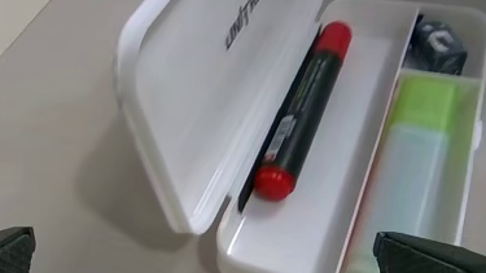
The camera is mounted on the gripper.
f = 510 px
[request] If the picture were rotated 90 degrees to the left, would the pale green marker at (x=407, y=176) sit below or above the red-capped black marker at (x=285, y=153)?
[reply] above
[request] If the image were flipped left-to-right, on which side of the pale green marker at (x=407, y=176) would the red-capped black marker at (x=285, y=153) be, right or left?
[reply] right
